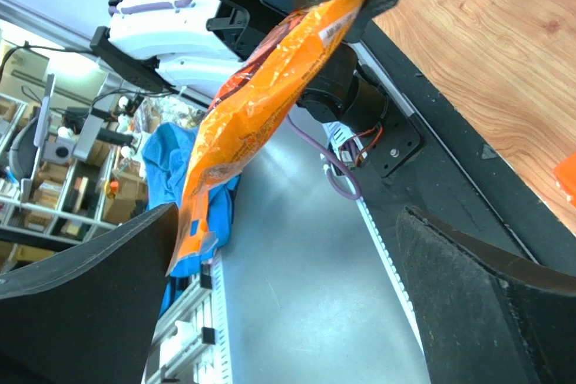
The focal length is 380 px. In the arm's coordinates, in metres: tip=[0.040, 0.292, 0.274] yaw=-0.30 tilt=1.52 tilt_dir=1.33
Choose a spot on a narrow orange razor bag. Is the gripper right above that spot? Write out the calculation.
Narrow orange razor bag: at (258, 94)
Where the gripper would land: (568, 318)
Error right in the image ≈ 0.019 m, after correcting for the viewing angle (in raw pixels, the point is left of the landing spot)
Error up in the image ≈ 0.033 m
Image right, in the arm's axes = (cos(yaw), sin(yaw)) = (cos(-0.30), sin(-0.30)) = (0.955, -0.296)
Image up, in the arm's axes = (-sin(yaw), cos(yaw)) = (0.296, 0.955)
Move = error right · image right + error up · image up = 0.019 · (0.955, -0.296) + 0.033 · (0.296, 0.955) = (0.028, 0.026) m
Target = tip + move = (0.040, 0.292) + (0.028, 0.026) = (0.068, 0.318) m
Length of the move = √(0.028² + 0.026²) = 0.038 m
Lined up (within 0.02 m)? 0.038 ≥ 0.02, so no
